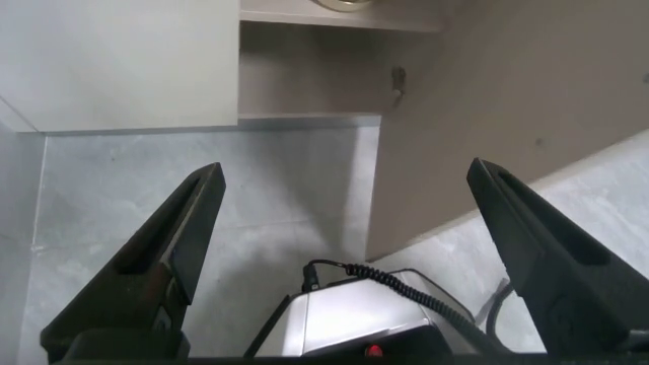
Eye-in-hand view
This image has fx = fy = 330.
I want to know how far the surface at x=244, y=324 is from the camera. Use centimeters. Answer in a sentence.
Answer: It's roughly 73.5 cm from the lens.
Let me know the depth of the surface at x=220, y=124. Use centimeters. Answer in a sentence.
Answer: Its depth is about 77.0 cm.
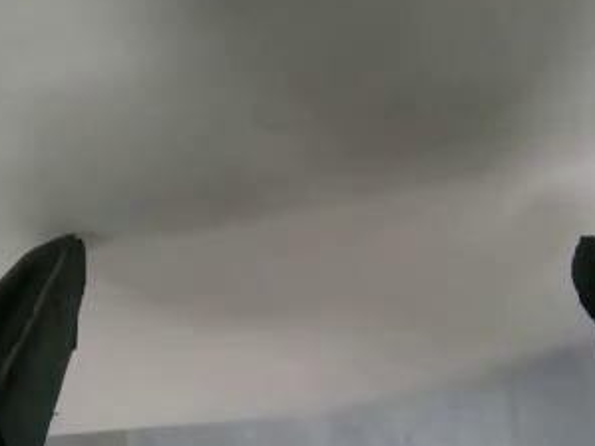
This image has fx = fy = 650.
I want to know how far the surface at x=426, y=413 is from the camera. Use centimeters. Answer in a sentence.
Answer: It's roughly 73.3 cm from the lens.
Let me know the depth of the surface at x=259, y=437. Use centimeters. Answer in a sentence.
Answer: Its depth is about 84.9 cm.
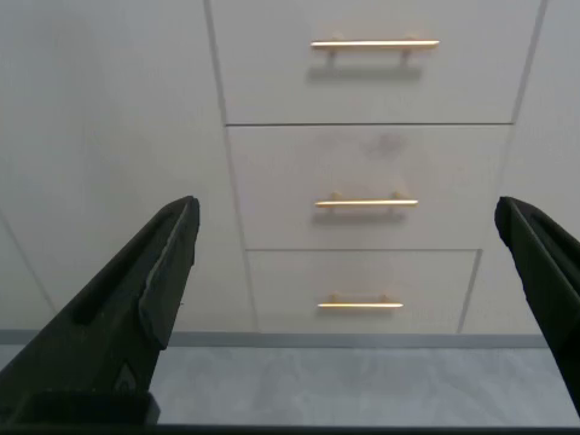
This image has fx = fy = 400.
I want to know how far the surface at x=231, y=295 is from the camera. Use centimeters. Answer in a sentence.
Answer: It's roughly 78.6 cm from the lens.
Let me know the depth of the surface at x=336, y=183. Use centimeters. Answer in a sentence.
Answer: Its depth is about 62.7 cm.
